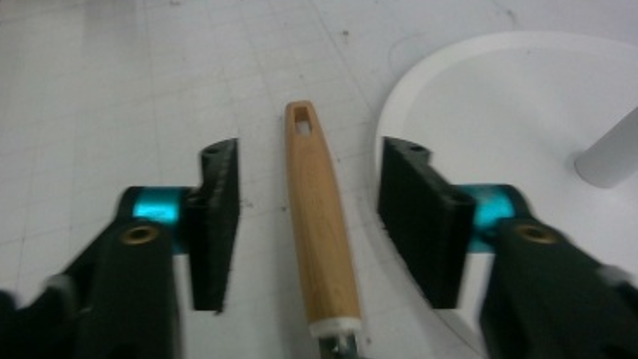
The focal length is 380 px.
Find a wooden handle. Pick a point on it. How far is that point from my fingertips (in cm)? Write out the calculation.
Where the fingertips would meet: pixel (301, 176), depth: about 11.2 cm
Wooden handle: pixel (321, 240), depth: about 15.4 cm
Forward = object depth - fingertip depth = 15.4 - 11.2 = 4.2 cm
Right of the fingertips: about 1.2 cm
Down from the fingertips: about 2.9 cm
Distance = sqrt(forward^2 + right^2 + down^2) = sqrt(4.2^2 + 1.2^2 + 2.9^2) = 5.2 cm
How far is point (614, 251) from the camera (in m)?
0.151
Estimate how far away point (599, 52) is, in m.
0.217
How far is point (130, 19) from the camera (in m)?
0.290
